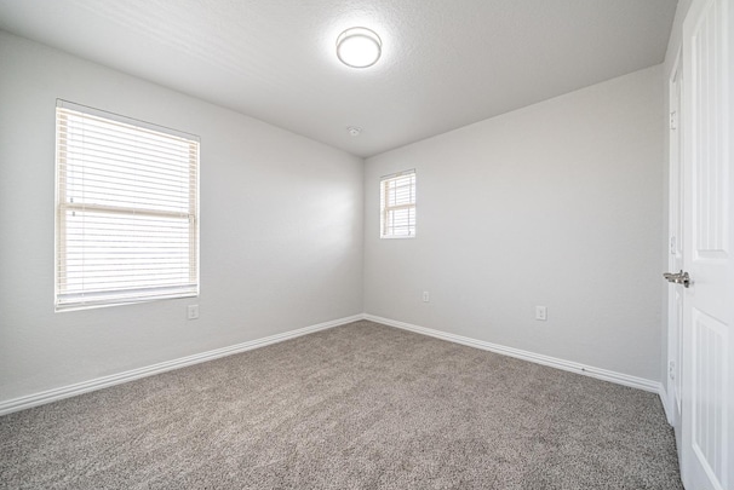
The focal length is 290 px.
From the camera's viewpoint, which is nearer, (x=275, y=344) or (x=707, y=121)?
(x=707, y=121)

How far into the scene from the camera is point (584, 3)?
1.63m

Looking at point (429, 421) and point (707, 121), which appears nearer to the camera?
point (707, 121)

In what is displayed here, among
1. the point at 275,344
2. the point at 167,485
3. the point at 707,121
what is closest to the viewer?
the point at 707,121

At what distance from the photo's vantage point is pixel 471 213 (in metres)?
3.18

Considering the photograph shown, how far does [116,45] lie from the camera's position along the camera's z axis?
1.97 metres

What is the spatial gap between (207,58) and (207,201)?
1.19m

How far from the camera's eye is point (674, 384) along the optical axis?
1677 mm

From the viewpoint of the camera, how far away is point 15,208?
1869mm

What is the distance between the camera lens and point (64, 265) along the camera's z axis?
6.75 ft

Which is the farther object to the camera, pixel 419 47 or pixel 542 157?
pixel 542 157

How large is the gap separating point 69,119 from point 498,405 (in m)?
3.58

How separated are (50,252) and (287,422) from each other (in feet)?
6.51

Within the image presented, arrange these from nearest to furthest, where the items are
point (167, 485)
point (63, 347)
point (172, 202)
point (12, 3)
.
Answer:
point (167, 485)
point (12, 3)
point (63, 347)
point (172, 202)

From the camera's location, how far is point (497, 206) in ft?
9.77

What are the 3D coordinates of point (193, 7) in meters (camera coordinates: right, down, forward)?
(-0.99, -1.35, 1.67)

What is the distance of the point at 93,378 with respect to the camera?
2.13m

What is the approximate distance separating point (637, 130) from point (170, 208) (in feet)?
12.5

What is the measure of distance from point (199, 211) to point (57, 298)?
3.73 ft

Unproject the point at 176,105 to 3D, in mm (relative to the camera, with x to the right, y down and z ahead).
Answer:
(-1668, -1216, 2554)

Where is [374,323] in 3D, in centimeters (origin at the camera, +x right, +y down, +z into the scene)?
(11, 109, 402)

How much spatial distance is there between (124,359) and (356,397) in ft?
6.03

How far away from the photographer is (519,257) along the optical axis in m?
2.83
